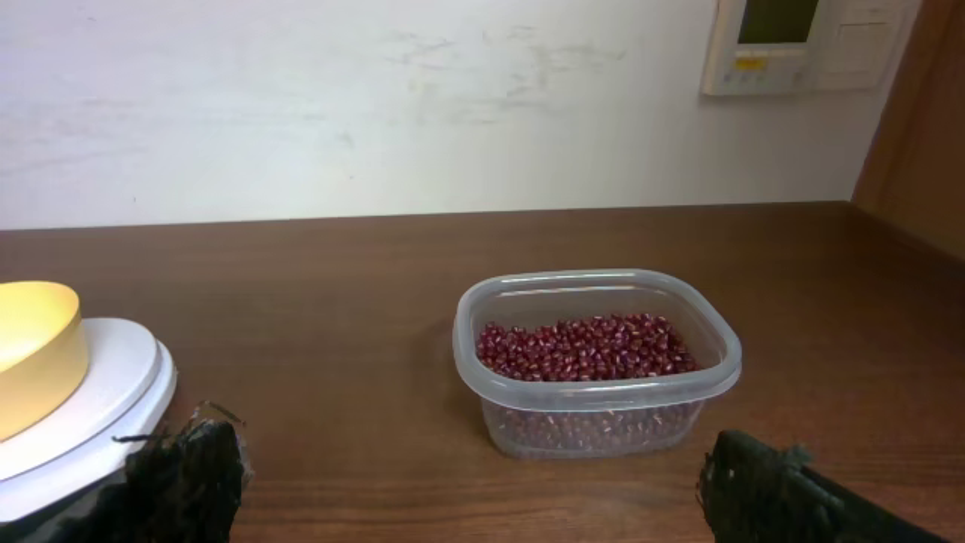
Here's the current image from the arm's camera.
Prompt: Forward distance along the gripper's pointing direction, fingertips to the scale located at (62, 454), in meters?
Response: Roughly 0.128 m ahead of the tips.

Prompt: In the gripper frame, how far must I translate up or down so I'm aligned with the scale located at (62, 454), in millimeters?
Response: In the end effector's frame, the vertical correction needed to align with the scale located at (62, 454) is 133 mm down.

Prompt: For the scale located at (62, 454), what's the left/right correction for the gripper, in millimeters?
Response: For the scale located at (62, 454): 231 mm to the left.

